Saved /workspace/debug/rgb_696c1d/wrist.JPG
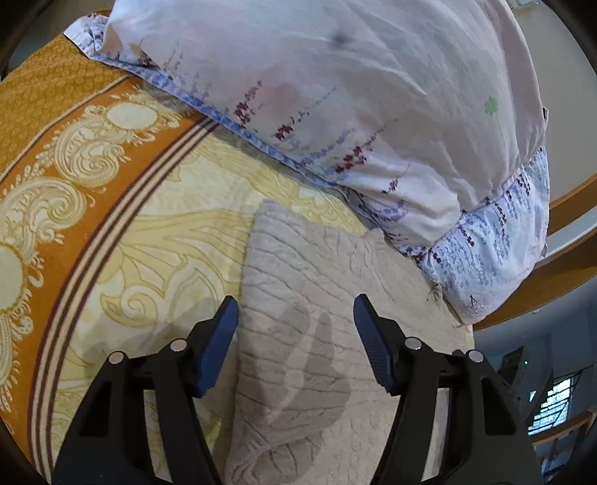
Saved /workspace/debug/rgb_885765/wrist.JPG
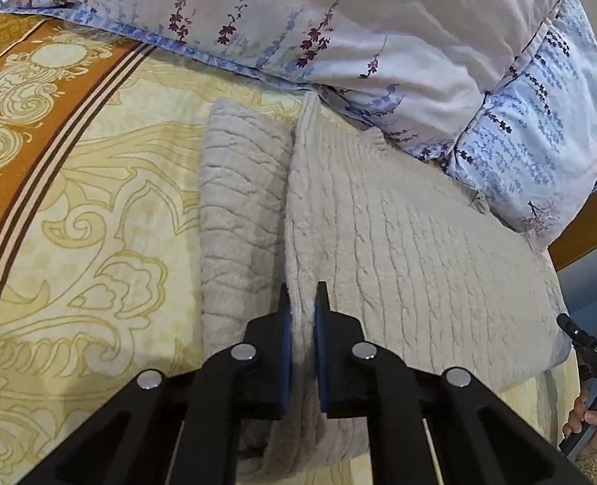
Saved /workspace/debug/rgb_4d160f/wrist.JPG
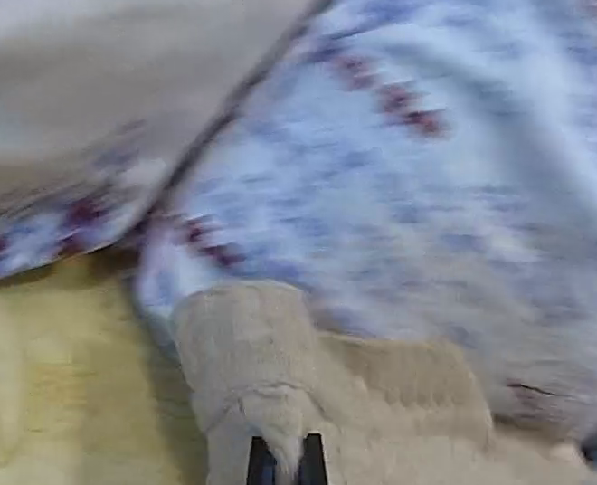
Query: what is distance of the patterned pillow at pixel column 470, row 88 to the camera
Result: 14.4 cm
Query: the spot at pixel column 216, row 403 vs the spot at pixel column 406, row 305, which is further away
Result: the spot at pixel column 406, row 305
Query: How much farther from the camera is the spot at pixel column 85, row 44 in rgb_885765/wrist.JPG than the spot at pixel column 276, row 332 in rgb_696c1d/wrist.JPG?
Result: 2.2 cm
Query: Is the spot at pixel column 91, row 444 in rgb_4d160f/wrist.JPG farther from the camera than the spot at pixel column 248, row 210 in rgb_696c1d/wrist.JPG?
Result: no
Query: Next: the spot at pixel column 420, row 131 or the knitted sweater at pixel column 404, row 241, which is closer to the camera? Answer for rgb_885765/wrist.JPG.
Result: the knitted sweater at pixel column 404, row 241
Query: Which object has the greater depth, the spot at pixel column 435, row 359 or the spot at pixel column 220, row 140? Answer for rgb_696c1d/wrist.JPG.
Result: the spot at pixel column 220, row 140
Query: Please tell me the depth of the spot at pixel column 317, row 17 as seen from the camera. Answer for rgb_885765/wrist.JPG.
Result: 17.5 cm
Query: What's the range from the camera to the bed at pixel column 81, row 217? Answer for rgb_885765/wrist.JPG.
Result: 11.4 cm
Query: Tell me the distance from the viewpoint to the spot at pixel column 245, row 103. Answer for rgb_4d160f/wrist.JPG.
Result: 15.2 cm
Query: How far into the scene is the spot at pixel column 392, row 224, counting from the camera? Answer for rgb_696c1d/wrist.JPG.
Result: 25.8 cm
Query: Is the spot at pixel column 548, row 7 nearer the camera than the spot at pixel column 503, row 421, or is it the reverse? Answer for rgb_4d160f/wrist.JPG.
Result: the spot at pixel column 548, row 7
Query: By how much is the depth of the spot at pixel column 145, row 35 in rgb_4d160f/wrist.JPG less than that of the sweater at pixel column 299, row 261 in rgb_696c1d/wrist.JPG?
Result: 5.4 cm
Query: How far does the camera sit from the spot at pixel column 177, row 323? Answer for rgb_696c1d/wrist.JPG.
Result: 10.4 cm
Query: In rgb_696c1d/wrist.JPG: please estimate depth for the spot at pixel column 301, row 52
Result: 11.1 cm
